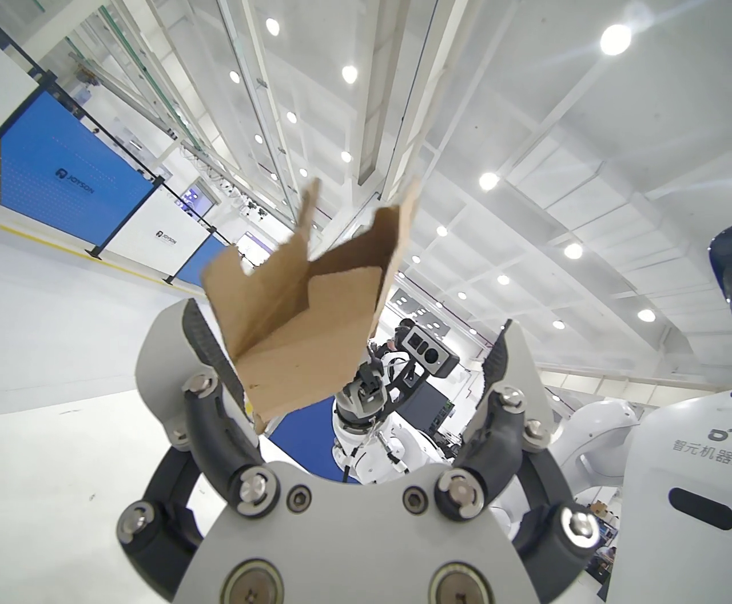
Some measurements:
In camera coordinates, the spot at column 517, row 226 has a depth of 3.72 metres.
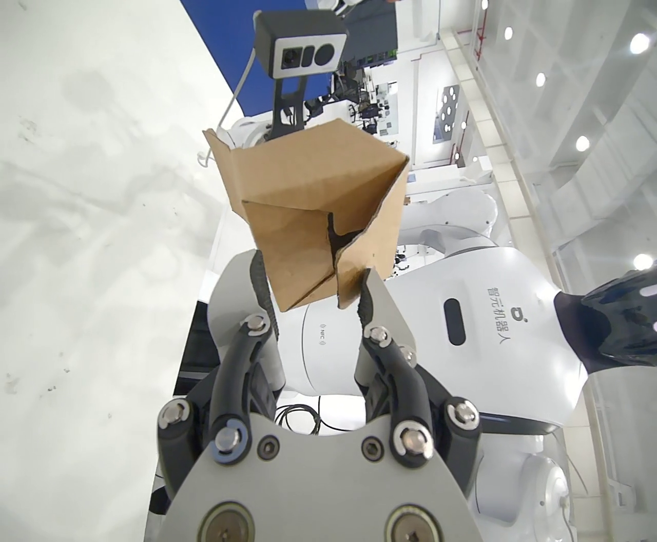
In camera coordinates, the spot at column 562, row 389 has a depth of 0.31 metres.
